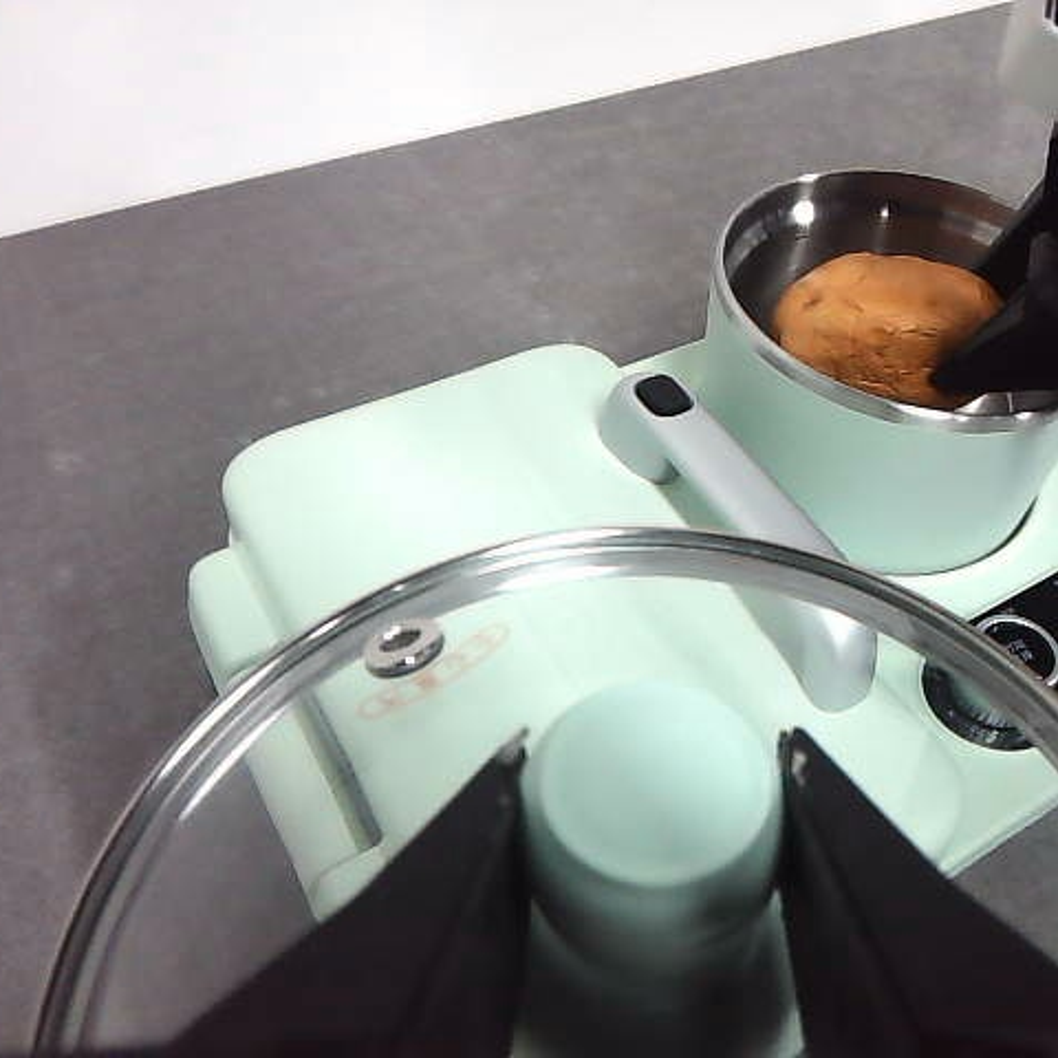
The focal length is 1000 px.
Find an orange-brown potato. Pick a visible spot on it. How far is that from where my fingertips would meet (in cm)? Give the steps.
Where the fingertips would meet: pixel (661, 771), depth ≈ 12.3 cm
Orange-brown potato: pixel (873, 320), depth ≈ 38.0 cm
Ahead = object depth - fingertip depth = 38.0 - 12.3 = 25.7 cm
Right of the fingertips ≈ 8.3 cm
Down from the fingertips ≈ -10.9 cm
Total distance = √(ahead² + right² + down²) = √(25.7² + 8.3² + (-10.9)²) = 29.1 cm
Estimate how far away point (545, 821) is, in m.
0.107
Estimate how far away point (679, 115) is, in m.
0.737
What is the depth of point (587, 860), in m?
0.103
